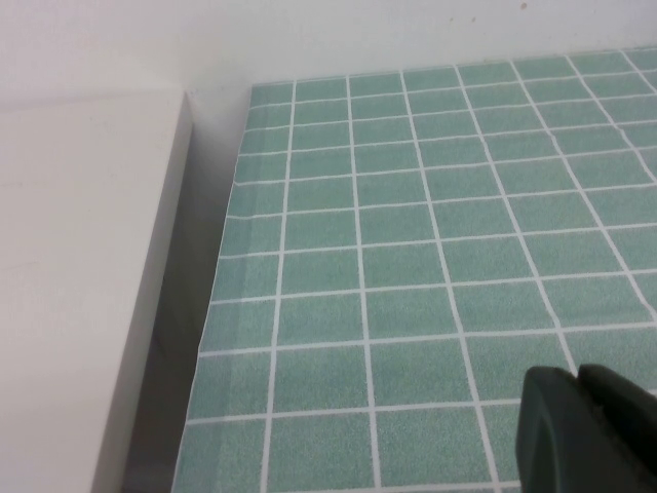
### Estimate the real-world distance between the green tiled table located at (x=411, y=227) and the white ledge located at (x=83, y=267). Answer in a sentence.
Measured in 3D, the distance from the green tiled table located at (x=411, y=227) to the white ledge located at (x=83, y=267) is 203 mm.

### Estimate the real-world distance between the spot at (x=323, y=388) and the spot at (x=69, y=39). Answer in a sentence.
Measured in 3D, the distance from the spot at (x=323, y=388) to the spot at (x=69, y=39) is 399 mm.

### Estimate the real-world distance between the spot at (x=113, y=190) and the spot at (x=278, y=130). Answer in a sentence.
Measured in 3D, the distance from the spot at (x=113, y=190) to the spot at (x=278, y=130) is 145 mm.

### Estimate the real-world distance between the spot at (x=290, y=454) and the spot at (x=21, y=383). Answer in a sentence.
Measured in 3D, the distance from the spot at (x=290, y=454) to the spot at (x=21, y=383) is 140 mm.

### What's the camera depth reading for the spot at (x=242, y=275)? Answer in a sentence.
Measured from the camera, the spot at (x=242, y=275) is 382 mm away.

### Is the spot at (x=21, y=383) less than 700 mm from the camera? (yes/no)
Yes.

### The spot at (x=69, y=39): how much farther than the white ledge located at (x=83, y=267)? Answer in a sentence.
The depth gap between the white ledge located at (x=83, y=267) and the farther spot at (x=69, y=39) is 154 mm.

